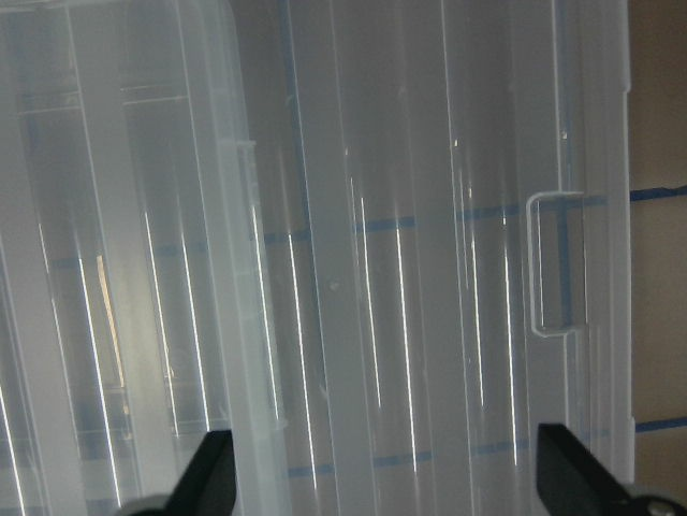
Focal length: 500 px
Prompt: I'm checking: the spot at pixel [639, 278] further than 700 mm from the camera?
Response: No

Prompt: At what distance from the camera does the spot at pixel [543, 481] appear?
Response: 141 mm

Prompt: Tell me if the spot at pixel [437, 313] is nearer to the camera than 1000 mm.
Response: Yes

